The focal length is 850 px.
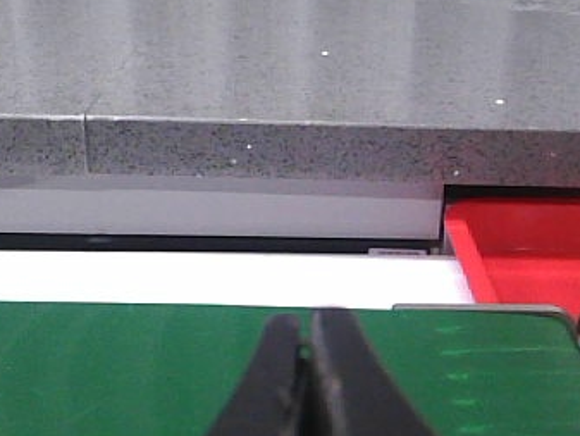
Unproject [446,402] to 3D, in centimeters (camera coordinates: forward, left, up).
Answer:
(31.4, -5.7, -6.6)

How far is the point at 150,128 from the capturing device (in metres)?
0.507

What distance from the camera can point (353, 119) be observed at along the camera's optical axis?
0.512 metres

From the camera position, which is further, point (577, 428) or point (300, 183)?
point (300, 183)

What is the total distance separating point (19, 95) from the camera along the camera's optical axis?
1.769 feet

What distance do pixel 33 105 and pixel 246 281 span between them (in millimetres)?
170

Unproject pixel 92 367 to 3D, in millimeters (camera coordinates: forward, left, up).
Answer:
(329, 75, -56)

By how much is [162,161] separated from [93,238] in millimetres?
81

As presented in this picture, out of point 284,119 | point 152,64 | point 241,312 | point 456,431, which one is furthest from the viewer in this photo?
point 152,64

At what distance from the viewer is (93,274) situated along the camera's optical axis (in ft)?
1.742

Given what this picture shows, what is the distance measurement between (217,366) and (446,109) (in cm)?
26.7

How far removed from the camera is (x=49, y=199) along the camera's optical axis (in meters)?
0.542

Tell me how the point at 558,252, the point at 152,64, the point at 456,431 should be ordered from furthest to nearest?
the point at 152,64 → the point at 558,252 → the point at 456,431

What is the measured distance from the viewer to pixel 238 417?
0.285 ft

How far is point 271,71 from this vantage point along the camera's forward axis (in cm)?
59.2

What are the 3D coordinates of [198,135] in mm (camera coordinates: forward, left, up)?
(509, 55, 50)

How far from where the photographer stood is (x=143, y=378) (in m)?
0.325

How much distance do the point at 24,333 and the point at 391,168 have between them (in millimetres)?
251

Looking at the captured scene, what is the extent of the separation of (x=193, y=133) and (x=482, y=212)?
188 mm

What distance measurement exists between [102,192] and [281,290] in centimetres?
13.0

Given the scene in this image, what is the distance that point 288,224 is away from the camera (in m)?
0.551

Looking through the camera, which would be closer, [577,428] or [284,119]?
[577,428]
